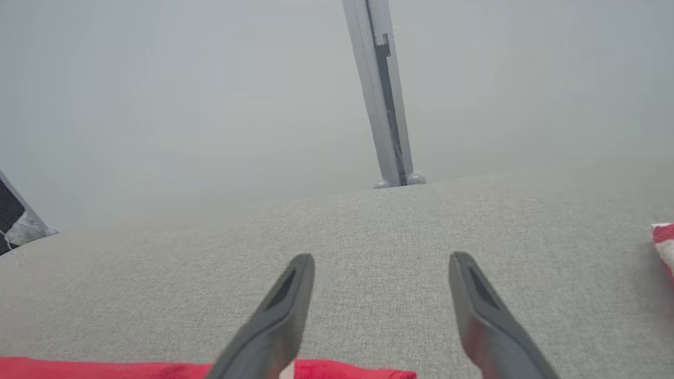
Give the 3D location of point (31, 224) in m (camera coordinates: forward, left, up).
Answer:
(1.342, 1.139, -0.133)

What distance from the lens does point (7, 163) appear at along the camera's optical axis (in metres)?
0.934

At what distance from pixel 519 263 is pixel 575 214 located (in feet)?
0.275

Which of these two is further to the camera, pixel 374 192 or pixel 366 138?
pixel 366 138

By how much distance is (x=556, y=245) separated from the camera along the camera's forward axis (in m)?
0.235

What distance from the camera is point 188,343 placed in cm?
24.2

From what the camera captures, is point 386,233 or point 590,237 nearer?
point 590,237

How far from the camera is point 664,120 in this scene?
1.747 feet

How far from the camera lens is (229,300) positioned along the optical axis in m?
0.273

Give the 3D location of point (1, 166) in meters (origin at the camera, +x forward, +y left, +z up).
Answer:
(0.944, 0.865, 0.057)

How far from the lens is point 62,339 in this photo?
0.955 feet

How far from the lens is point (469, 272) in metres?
0.089

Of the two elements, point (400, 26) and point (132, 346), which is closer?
point (132, 346)

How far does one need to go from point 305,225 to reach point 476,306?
0.955 ft

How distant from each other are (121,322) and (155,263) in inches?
3.40

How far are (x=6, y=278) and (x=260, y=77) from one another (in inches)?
19.45

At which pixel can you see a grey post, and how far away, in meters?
(377, 77), 0.641 meters

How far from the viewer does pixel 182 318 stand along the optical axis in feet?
0.879
